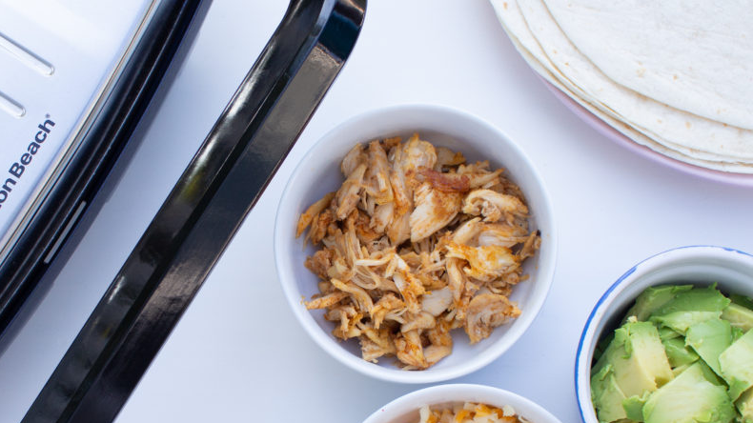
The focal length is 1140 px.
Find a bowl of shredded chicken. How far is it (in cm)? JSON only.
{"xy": [414, 242], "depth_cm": 47.8}
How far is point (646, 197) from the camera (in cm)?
51.9
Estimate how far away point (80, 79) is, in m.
0.412
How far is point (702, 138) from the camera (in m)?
0.494
